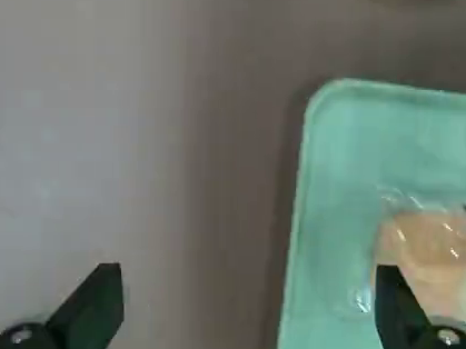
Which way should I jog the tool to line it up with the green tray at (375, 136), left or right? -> right
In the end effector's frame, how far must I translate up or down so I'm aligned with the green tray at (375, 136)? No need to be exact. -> 2 centimeters up
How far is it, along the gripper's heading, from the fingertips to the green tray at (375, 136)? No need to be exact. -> 20 centimeters
